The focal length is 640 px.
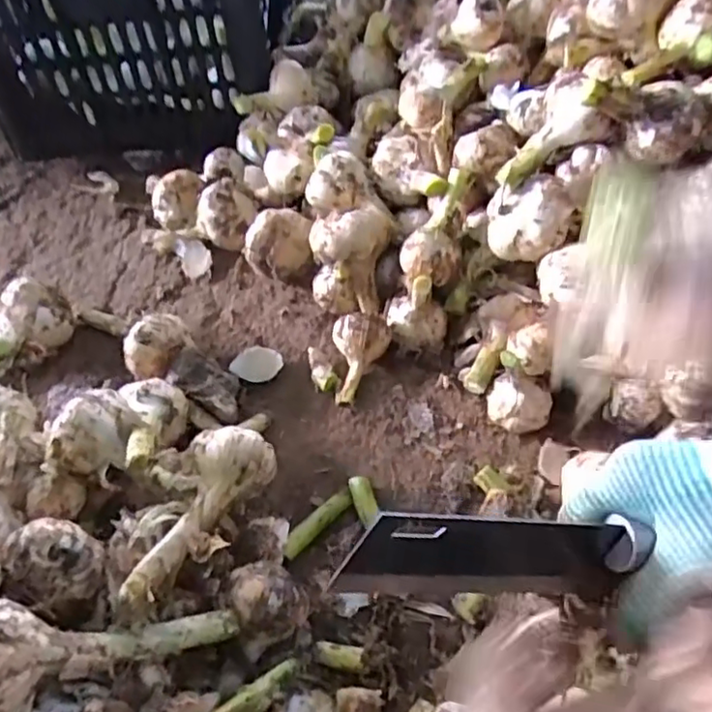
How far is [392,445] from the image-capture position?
494 millimetres

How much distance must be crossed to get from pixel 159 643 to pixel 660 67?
49.4 centimetres

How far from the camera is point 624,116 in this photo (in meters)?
0.423

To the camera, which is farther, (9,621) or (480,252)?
(480,252)

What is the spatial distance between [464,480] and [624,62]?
1.148ft

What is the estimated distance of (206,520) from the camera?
0.406 metres

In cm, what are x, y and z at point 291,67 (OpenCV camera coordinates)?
(-6.3, -28.4, 63.1)

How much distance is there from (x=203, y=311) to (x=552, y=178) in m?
0.318

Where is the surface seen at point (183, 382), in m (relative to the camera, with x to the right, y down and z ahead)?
(-0.135, 0.021, 0.500)

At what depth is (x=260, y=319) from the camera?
575 mm

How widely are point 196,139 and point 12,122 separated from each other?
0.191 meters

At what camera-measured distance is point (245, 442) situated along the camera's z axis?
42.4 cm

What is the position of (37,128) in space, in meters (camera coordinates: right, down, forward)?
(-0.342, -0.244, 0.689)

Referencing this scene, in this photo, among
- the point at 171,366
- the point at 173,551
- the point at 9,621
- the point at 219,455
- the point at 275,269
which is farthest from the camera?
the point at 275,269

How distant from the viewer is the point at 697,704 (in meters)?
0.125

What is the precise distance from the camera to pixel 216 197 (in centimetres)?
58.4

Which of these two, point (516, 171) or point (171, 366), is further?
point (171, 366)

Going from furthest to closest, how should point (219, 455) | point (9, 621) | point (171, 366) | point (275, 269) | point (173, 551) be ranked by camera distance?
point (275, 269), point (171, 366), point (219, 455), point (173, 551), point (9, 621)

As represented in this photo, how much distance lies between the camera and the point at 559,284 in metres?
0.457

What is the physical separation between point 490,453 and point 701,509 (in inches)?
8.71

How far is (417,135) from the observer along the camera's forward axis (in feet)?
1.781

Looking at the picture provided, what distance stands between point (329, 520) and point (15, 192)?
0.534 meters

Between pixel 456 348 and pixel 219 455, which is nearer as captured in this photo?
pixel 219 455
